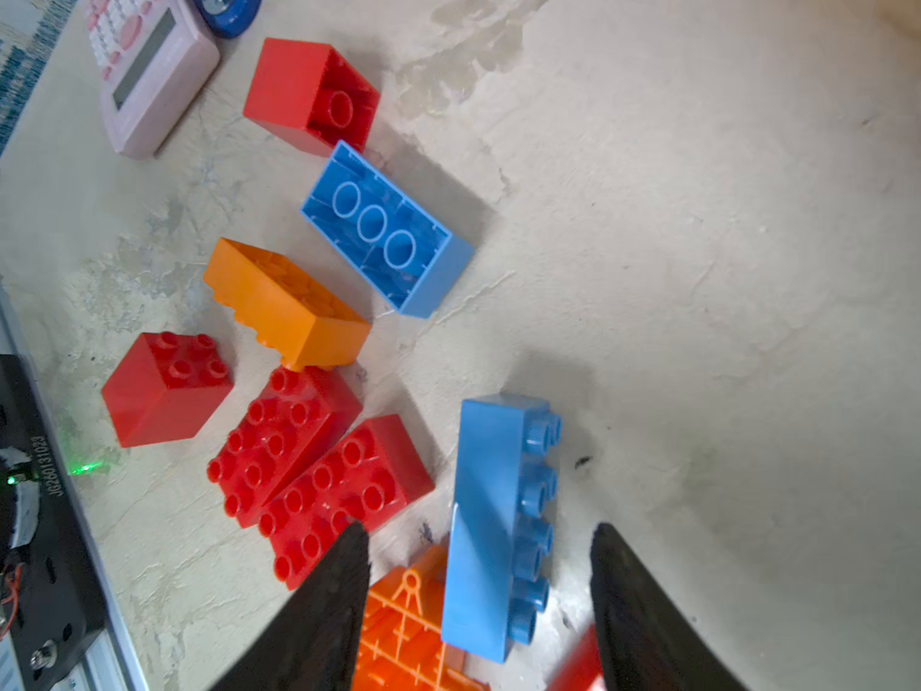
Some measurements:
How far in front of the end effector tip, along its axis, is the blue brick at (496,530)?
0.020 m.
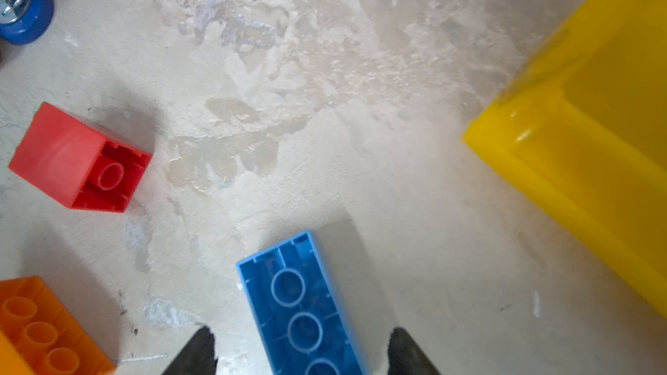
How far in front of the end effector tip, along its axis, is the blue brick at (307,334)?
0.023 m.
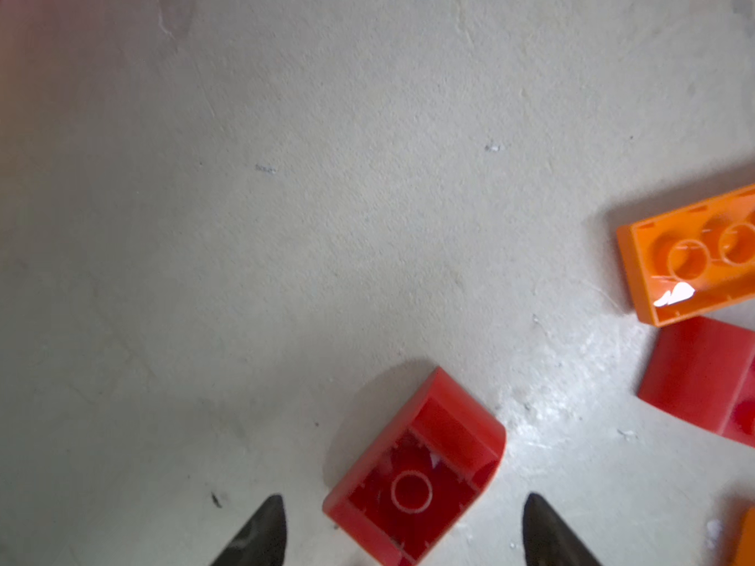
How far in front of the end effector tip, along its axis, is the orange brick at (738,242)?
0.050 m.
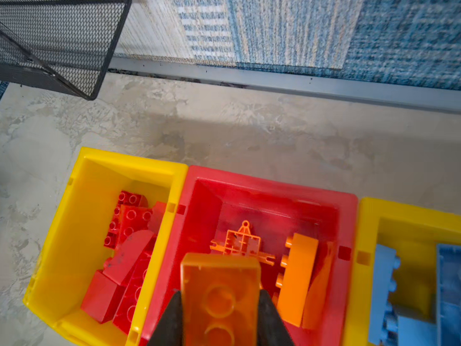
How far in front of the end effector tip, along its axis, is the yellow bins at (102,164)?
0.143 m.
